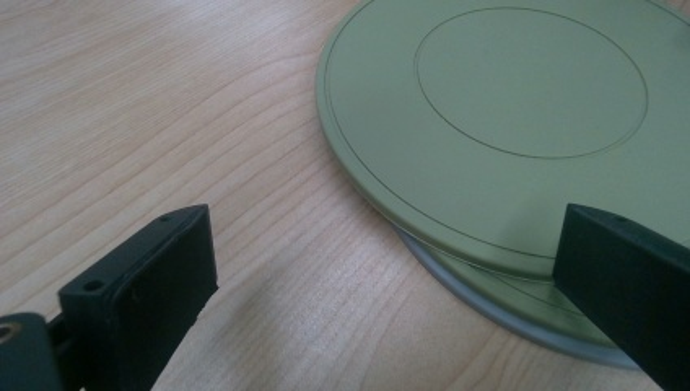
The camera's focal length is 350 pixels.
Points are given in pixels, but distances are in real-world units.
The estimated distance from the spot at pixel x=484, y=180 to the spot at pixel x=314, y=123 is 72 mm.
From where the picture was taken, the spot at pixel x=617, y=36 is about 145 mm away.
In terms of distance to the camera, between the spot at pixel x=78, y=36 and the spot at pixel x=480, y=313 the larger belongs to the spot at pixel x=78, y=36.
Of the spot at pixel x=288, y=162 and the spot at pixel x=484, y=180, the camera is closer to the spot at pixel x=484, y=180.
From the viewpoint of this photo, the spot at pixel x=21, y=116 is 156 mm away.
